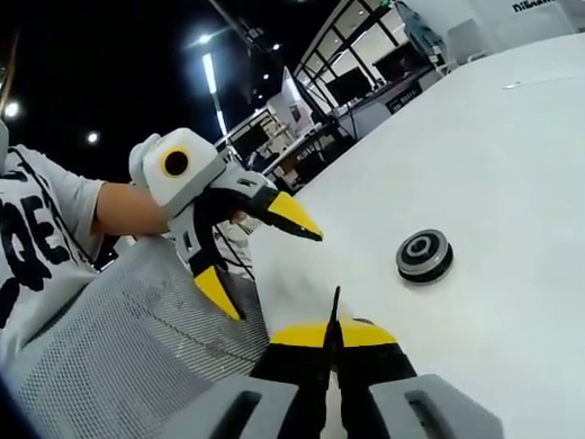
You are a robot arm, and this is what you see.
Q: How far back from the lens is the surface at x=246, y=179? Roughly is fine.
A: Roughly 9 inches.
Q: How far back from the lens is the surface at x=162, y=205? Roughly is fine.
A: Roughly 8 inches.
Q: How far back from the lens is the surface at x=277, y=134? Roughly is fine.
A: Roughly 158 inches.
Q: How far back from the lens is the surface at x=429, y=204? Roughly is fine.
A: Roughly 9 inches.
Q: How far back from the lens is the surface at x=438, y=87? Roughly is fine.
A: Roughly 26 inches.
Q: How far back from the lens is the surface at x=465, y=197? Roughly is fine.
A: Roughly 7 inches.
